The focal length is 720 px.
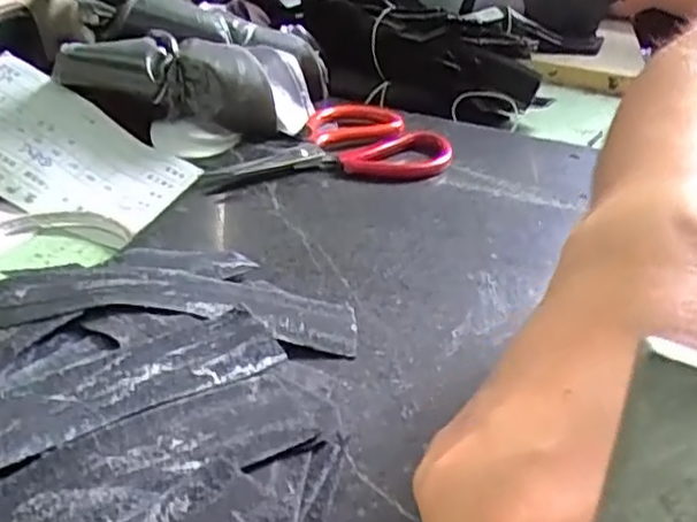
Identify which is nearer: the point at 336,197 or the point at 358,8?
the point at 336,197

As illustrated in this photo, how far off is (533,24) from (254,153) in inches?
20.51

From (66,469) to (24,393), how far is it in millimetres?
39

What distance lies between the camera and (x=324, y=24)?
2.102ft

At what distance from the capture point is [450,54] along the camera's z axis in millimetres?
626

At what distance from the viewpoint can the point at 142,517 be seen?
0.721ft

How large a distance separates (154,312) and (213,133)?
0.230 metres

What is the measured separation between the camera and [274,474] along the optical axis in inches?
9.73

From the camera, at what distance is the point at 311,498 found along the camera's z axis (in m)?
0.247

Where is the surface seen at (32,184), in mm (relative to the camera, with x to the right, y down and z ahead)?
(-197, -48, 448)

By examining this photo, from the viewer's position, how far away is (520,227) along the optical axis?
45.0 centimetres

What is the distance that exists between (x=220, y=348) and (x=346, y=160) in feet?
0.773

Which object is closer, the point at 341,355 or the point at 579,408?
the point at 579,408

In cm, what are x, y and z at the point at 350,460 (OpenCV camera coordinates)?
(0.1, 7.4, 26.8)

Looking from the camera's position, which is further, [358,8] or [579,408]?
[358,8]

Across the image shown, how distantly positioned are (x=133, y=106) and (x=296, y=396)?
0.301 m

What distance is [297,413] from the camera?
0.269 meters

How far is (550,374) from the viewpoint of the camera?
0.164 meters

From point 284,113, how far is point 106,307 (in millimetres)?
264

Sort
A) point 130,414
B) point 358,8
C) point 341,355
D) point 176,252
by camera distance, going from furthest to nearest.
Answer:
point 358,8 > point 176,252 > point 341,355 > point 130,414

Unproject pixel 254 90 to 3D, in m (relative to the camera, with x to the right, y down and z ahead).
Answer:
(-0.066, -0.120, 0.507)

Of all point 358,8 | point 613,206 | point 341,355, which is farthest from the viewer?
point 358,8

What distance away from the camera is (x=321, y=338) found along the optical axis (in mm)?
323
